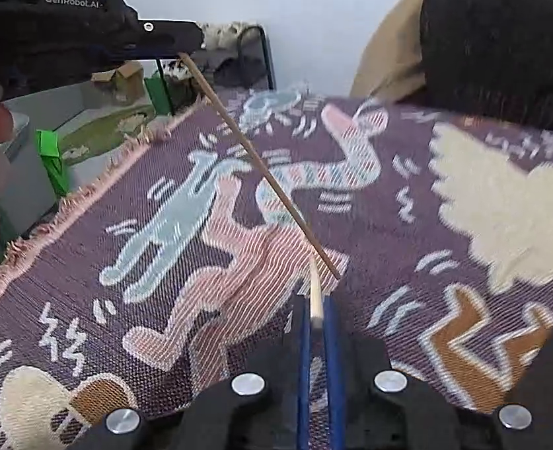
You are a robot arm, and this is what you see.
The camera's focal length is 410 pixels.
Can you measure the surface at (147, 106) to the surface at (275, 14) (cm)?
112.1
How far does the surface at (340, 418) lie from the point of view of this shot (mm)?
77
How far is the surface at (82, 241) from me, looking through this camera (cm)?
41.1
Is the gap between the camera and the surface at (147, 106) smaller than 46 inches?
nope
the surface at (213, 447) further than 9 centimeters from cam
nope
